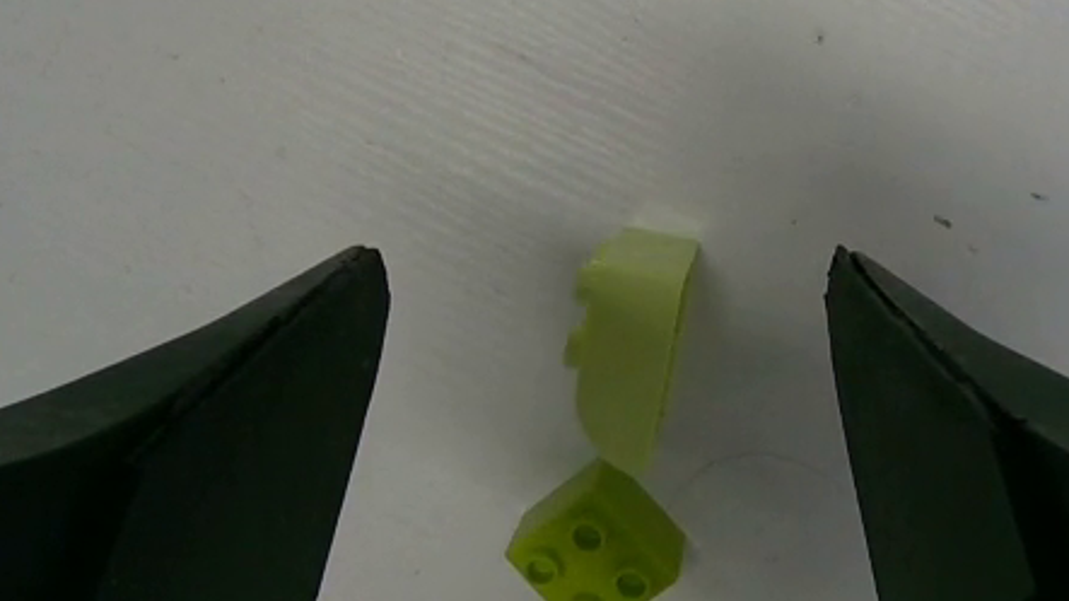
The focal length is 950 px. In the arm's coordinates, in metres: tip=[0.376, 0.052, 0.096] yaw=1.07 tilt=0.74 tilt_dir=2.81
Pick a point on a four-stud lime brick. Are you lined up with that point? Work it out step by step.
Four-stud lime brick: pixel (594, 549)
Spot straight below the gripper: (669, 182)
Error right in the image ~ -0.015 m
Error up in the image ~ -0.088 m
Image right, in the arm's axes = (cos(yaw), sin(yaw)) = (cos(1.07), sin(1.07)) = (0.480, 0.877)
Image up, in the arm's axes = (-sin(yaw), cos(yaw)) = (-0.877, 0.480)
Move = error right * image right + error up * image up = -0.015 * (0.480, 0.877) + (-0.088) * (-0.877, 0.480) = (0.070, -0.055) m
Goal = tip + move = (0.376, 0.052) + (0.070, -0.055) = (0.446, -0.003) m
Length of the move = sqrt(0.070**2 + (-0.055)**2) = 0.089 m
Lined up (within 0.02 m)? 0.089 >= 0.02, so no
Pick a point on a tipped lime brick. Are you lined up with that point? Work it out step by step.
Tipped lime brick: pixel (640, 351)
Spot straight below the gripper: (669, 182)
Error right in the image ~ -0.002 m
Error up in the image ~ -0.032 m
Image right, in the arm's axes = (cos(yaw), sin(yaw)) = (cos(1.07), sin(1.07)) = (0.480, 0.877)
Image up, in the arm's axes = (-sin(yaw), cos(yaw)) = (-0.877, 0.480)
Move = error right * image right + error up * image up = -0.002 * (0.480, 0.877) + (-0.032) * (-0.877, 0.480) = (0.027, -0.017) m
Goal = tip + move = (0.376, 0.052) + (0.027, -0.017) = (0.403, 0.035) m
Length of the move = sqrt(0.027**2 + (-0.017)**2) = 0.032 m
Lined up (within 0.02 m)? 0.032 >= 0.02, so no
